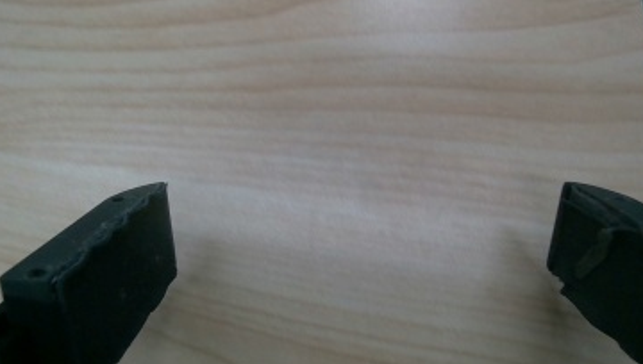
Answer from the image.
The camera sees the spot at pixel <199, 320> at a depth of 98 millimeters.
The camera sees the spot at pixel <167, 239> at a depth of 83 millimeters.
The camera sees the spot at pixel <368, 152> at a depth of 114 millimeters.
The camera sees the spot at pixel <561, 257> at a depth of 80 millimeters.
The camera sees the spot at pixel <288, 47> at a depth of 129 millimeters.
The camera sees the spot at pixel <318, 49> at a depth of 128 millimeters.
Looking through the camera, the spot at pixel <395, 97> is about 121 millimeters away.
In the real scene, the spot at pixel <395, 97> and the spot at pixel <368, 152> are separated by 21 millimeters, point to point.
